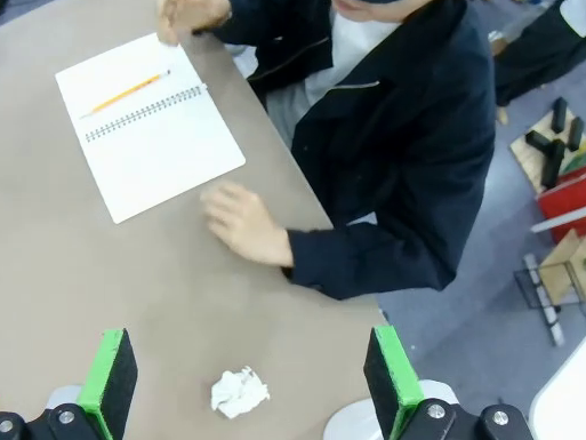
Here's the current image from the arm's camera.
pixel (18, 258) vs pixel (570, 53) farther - pixel (570, 53)
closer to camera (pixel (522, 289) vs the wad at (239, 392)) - the wad at (239, 392)
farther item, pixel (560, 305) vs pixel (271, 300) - pixel (560, 305)
